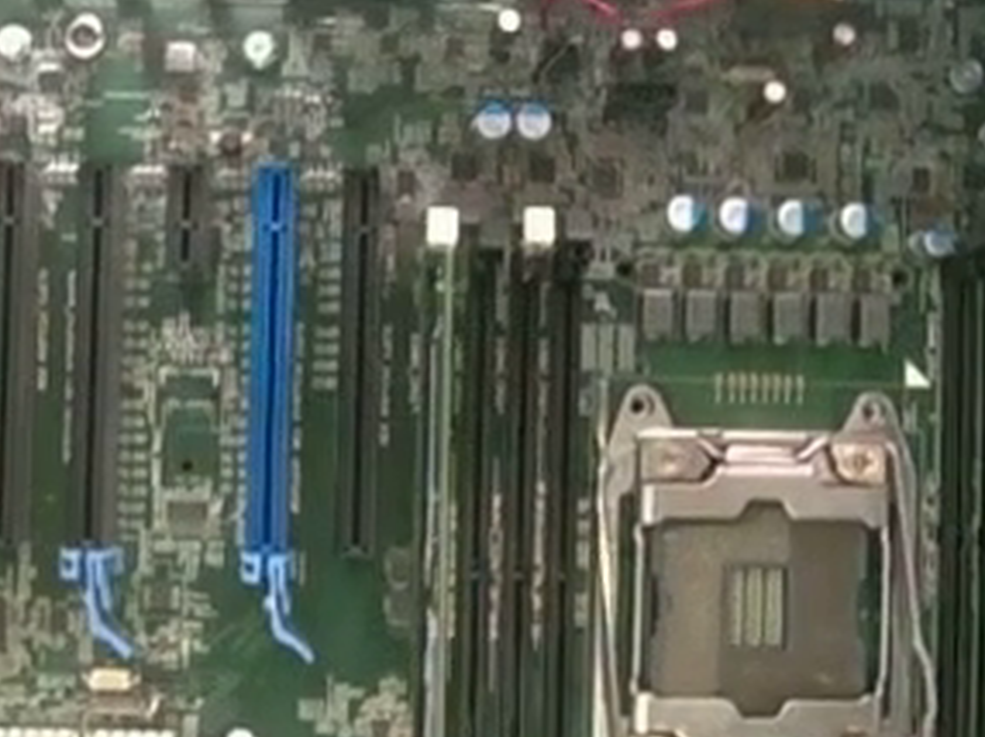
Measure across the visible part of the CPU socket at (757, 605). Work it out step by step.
Real size: about 7.7 cm
Opposite edges: (595, 603), (916, 608)
Size in the image = sqrt((916 - 595)^2 + (608 - 603)^2) = 321 px
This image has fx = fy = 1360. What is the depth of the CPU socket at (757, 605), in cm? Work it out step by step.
Distance = focal length * real size / size in the image = 1360 * 7.7 / 321 = 32.6 cm
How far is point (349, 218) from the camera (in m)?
0.319
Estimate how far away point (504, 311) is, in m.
0.321
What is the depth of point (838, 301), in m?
0.321
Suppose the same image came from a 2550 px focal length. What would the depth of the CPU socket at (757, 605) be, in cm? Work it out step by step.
Distance = focal length * real size / size in the image = 2550 * 7.7 / 321 = 61.2 cm
